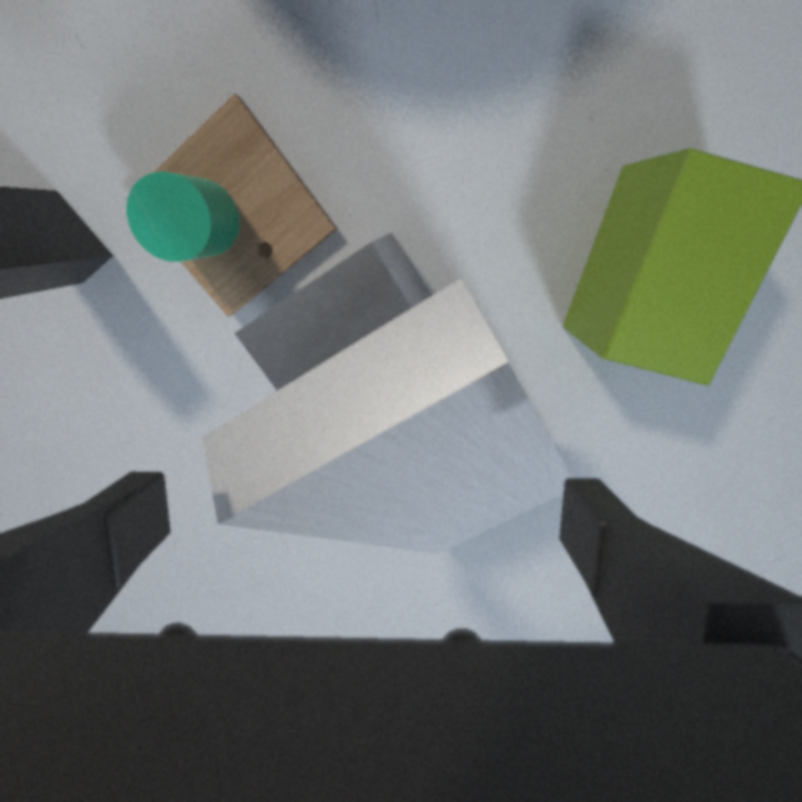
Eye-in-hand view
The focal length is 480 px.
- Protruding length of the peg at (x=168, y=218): 3.4 centimeters
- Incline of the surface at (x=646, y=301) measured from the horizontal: 0°
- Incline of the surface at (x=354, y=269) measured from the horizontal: 0°
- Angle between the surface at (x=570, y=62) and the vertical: 90°
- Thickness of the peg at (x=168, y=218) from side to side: 3.5 centimeters
